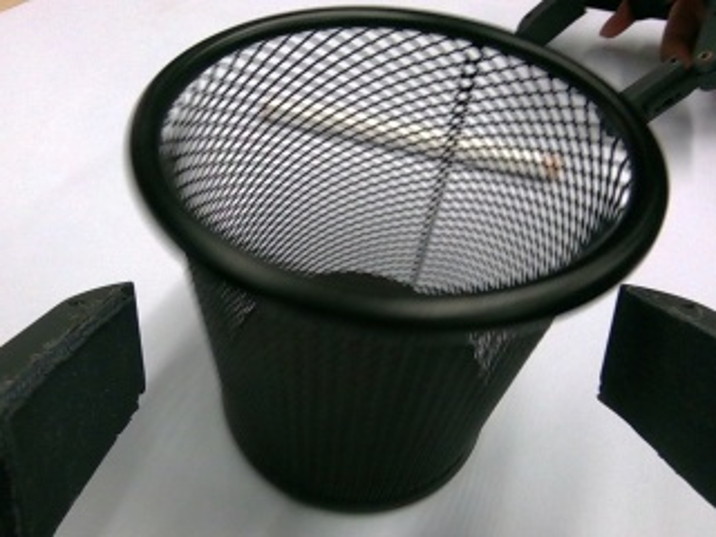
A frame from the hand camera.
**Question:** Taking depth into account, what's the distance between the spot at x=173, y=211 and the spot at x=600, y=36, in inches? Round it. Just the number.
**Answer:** 14

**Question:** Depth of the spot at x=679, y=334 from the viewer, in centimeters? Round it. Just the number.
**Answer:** 8

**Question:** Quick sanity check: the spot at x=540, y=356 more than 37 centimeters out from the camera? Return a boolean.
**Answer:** false

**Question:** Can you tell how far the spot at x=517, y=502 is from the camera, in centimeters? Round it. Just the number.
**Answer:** 14

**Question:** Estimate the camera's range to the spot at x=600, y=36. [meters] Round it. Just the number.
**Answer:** 0.35

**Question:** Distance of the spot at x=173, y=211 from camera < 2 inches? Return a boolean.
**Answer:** false

